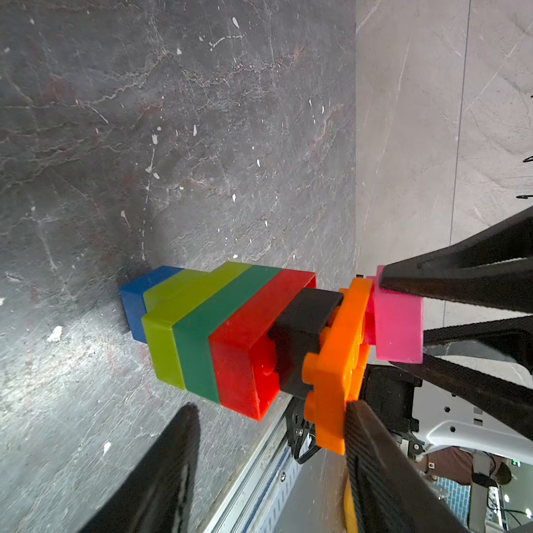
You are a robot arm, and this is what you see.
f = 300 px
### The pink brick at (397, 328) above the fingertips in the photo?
Yes.

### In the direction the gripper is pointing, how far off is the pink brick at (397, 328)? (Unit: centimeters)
4 cm.

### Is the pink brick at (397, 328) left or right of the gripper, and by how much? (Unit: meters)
Right: 0.05 m.

